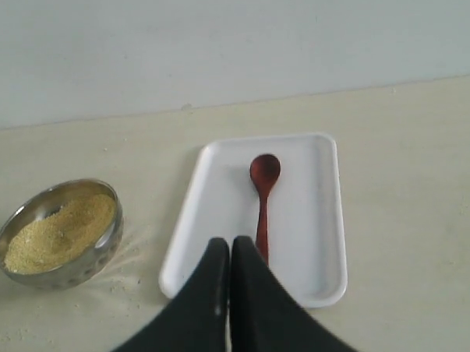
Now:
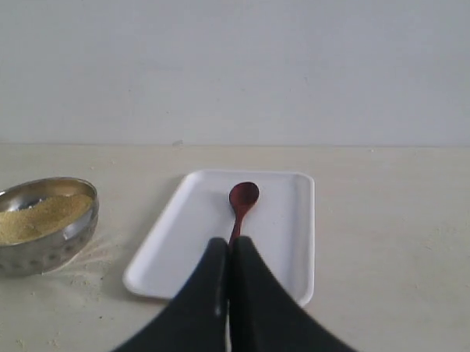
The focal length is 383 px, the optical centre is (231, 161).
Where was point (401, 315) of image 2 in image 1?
[438, 299]
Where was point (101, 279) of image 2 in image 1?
[138, 282]
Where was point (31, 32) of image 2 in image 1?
[9, 12]
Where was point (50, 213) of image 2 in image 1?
[75, 217]
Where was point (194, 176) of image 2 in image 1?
[210, 151]
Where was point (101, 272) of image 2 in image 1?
[137, 274]
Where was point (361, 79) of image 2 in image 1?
[380, 18]
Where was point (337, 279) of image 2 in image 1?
[370, 263]
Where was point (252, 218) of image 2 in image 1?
[277, 196]
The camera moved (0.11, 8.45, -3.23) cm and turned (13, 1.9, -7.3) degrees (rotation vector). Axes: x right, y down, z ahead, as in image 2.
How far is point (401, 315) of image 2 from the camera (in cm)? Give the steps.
Same point in image 1: (438, 299)
Lens distortion: small
Without the rotation = (438, 299) rotated by (-13, -1.9, 7.3) degrees = (420, 433)
Shift in y = 433 - 315 = 118 px
Pixels from centre = 433 - 161 = 272 px
Depth = (focal length × move down - pixels from centre × move ahead) / shift = (383 × 8.45 - 272 × (-3.23)) / 118 = (3236.35 - (-878.56)) / 118 = 4114.91 / 118 = 34.9 cm
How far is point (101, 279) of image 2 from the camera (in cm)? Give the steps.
Same point in image 1: (138, 282)
Lens distortion: small
Without the rotation = (138, 282) rotated by (-13, -1.9, 7.3) degrees = (92, 373)
Shift in y = 373 - 279 = 94 px
Pixels from centre = 373 - 161 = 212 px
Depth = (focal length × move down - pixels from centre × move ahead) / shift = (383 × 8.45 - 212 × (-3.23)) / 94 = (3236.35 - (-684.76)) / 94 = 3921.11 / 94 = 41.7 cm
